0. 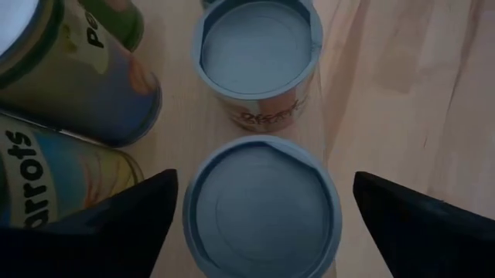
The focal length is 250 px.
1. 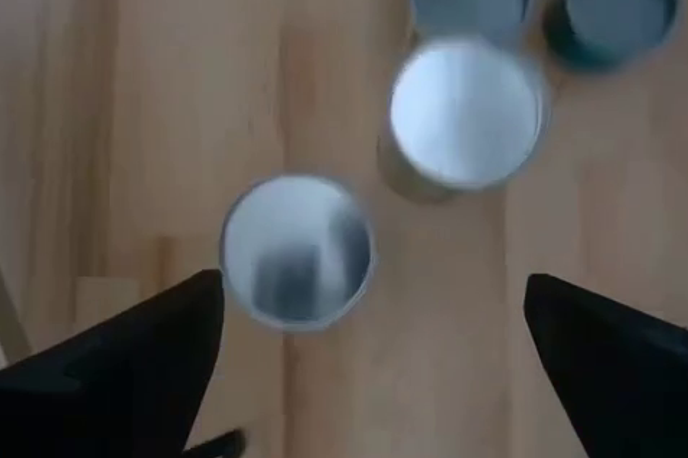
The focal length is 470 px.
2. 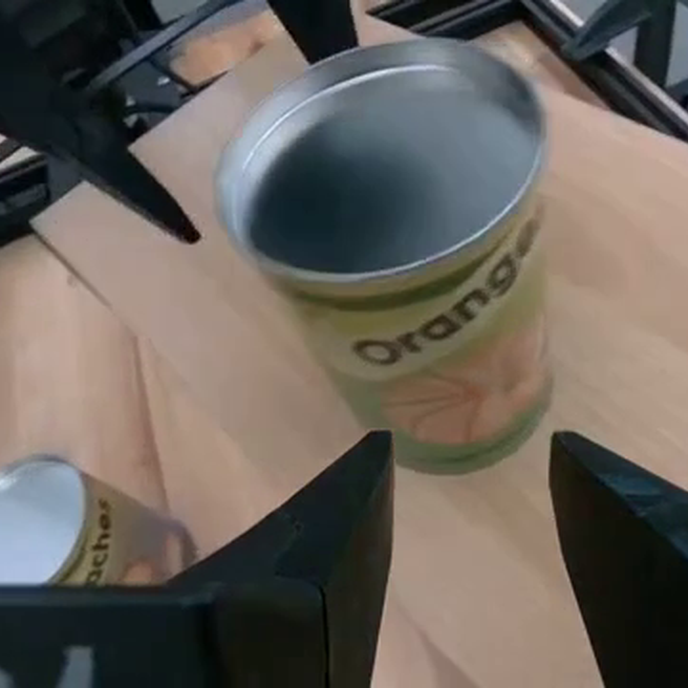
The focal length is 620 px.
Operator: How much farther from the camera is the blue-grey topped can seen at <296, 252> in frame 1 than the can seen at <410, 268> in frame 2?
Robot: 9.1 centimeters
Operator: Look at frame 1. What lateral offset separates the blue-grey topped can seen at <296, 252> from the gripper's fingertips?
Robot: 3.1 centimeters left
